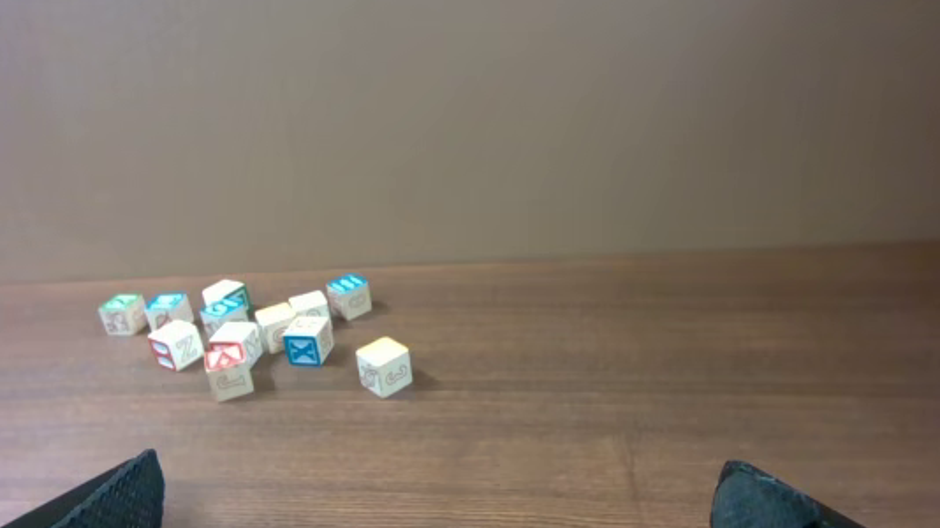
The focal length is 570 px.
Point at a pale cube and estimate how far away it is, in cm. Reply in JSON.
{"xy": [308, 335], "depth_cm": 45.7}
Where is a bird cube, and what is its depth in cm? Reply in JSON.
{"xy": [124, 308], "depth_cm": 53.9}
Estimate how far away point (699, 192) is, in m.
0.578
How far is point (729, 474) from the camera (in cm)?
9.1
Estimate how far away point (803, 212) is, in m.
0.576
